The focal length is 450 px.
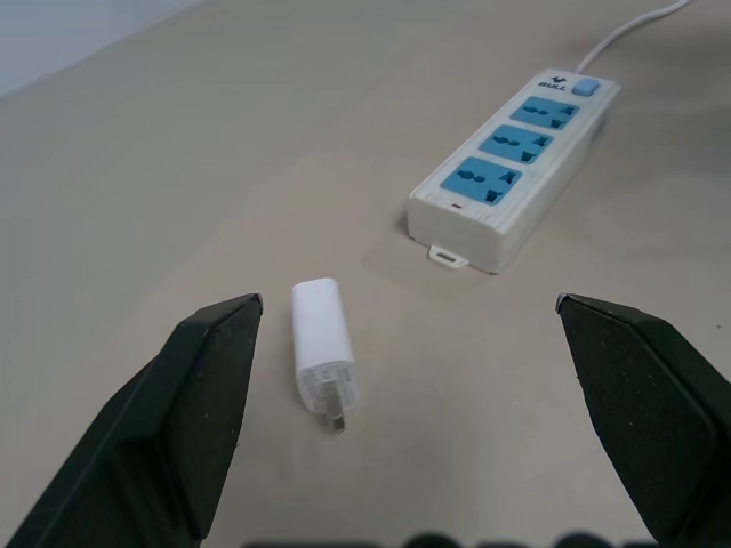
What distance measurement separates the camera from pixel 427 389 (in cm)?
21.1

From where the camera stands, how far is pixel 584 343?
9.3 cm

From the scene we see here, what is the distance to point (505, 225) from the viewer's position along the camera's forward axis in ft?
0.753

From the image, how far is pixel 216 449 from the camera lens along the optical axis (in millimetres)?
74

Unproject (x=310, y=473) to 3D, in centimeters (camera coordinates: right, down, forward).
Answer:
(-2.4, 8.5, 19.2)

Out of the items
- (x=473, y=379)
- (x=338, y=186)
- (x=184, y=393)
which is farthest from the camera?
(x=338, y=186)

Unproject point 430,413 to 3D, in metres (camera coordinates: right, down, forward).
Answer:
(0.028, 0.062, 0.202)

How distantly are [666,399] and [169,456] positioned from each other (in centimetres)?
7.2

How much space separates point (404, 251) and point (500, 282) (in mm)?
60

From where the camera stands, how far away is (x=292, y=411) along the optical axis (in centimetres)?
21.2

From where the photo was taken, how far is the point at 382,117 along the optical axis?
382 mm

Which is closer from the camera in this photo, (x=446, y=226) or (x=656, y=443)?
(x=656, y=443)

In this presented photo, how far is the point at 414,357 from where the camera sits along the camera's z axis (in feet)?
0.737

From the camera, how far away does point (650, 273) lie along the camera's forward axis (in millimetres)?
244

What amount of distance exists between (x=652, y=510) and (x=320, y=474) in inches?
5.68

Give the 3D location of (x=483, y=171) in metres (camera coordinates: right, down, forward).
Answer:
(0.066, -0.059, 0.256)

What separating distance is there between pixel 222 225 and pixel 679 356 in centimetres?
28.7

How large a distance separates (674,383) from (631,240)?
22.7cm

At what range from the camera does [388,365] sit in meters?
0.223

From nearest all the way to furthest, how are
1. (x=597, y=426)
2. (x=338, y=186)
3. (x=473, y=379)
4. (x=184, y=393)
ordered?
(x=184, y=393) < (x=597, y=426) < (x=473, y=379) < (x=338, y=186)

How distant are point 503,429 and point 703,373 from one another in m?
0.136

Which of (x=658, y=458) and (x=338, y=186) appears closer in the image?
(x=658, y=458)
